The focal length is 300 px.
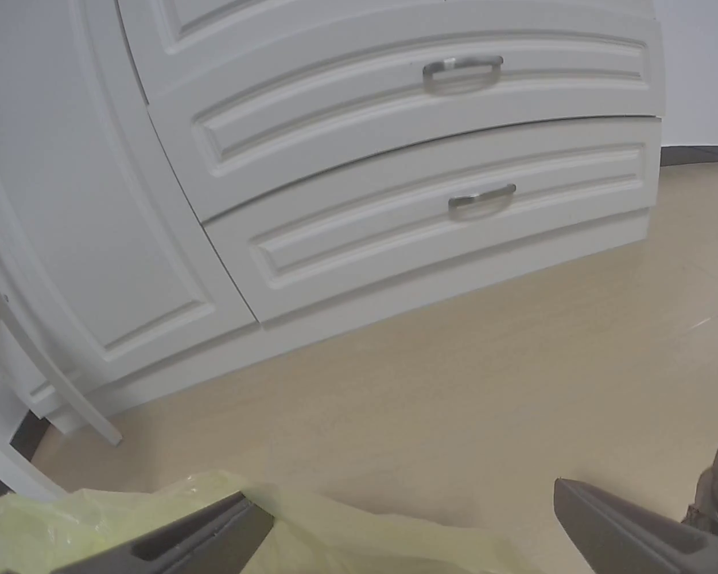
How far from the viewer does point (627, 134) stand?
14.46 inches

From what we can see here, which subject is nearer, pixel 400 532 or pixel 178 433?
pixel 400 532

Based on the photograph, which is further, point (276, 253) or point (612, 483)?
point (276, 253)

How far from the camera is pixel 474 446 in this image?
0.263 meters

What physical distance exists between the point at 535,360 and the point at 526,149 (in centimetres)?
30.9

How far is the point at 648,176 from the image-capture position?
398mm

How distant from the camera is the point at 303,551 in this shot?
0.219 m

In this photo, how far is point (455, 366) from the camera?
14.67 inches

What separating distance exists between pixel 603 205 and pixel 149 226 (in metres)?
0.744

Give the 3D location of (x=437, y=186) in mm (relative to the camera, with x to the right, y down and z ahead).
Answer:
(109, -146, 415)

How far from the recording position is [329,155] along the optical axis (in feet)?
1.269

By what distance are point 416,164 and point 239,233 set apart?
265 mm

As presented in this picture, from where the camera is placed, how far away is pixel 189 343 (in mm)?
503

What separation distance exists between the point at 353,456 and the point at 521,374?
0.229m

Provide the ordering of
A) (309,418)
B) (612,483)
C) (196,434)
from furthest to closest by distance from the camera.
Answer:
1. (196,434)
2. (309,418)
3. (612,483)

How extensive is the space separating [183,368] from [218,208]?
1.066ft

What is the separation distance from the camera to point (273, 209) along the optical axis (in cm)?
41.7

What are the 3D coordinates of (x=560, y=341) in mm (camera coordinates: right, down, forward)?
(271, 67, 340)

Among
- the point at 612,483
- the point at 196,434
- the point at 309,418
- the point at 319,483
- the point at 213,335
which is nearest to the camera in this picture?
the point at 612,483

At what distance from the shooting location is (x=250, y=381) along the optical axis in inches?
19.96

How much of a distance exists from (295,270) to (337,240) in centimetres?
8.0

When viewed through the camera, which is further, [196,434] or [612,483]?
[196,434]

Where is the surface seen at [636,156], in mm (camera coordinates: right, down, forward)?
(478, -263, 383)
